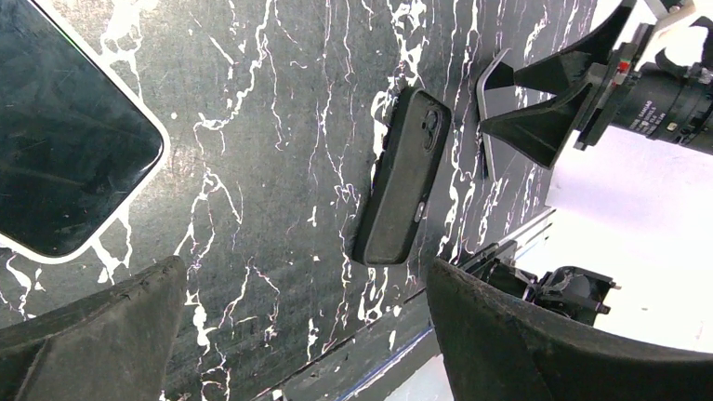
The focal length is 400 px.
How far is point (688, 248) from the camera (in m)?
0.627
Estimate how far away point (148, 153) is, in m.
0.175
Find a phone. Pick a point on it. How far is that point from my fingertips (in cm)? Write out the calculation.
Where the fingertips would meet: pixel (305, 262), depth ≈ 14.9 cm
Phone: pixel (46, 140), depth ≈ 14.7 cm
Ahead = object depth − fingertip depth = 14.7 − 14.9 = -0.2 cm
Right of the fingertips ≈ -9.6 cm
Down from the fingertips ≈ -4.5 cm
Distance = √(ahead² + right² + down²) = √((-0.2)² + (-9.6)² + (-4.5)²) = 10.6 cm
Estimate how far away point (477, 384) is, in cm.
10.3
